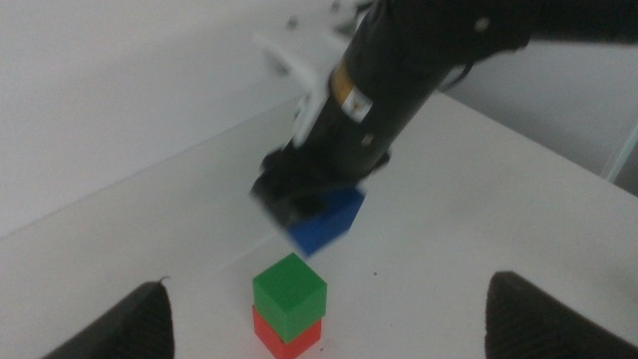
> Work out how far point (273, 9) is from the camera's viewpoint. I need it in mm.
About 734 mm
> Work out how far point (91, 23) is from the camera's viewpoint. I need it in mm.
About 574 mm
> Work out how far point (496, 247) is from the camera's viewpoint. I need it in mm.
About 623 mm
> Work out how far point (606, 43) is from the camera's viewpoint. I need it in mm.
About 220 mm
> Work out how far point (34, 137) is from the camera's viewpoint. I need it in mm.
About 600 mm
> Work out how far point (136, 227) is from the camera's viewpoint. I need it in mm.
About 652 mm
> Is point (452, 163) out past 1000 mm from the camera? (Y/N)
N
